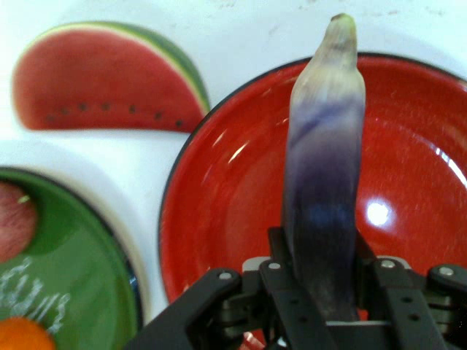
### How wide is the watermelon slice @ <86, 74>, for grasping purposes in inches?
Maybe 3.1 inches.

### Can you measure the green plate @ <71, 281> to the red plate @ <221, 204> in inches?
They're about 5.3 inches apart.

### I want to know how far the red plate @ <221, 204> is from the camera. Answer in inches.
Close to 12.6 inches.

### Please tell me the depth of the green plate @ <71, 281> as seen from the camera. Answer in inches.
That's 13.6 inches.

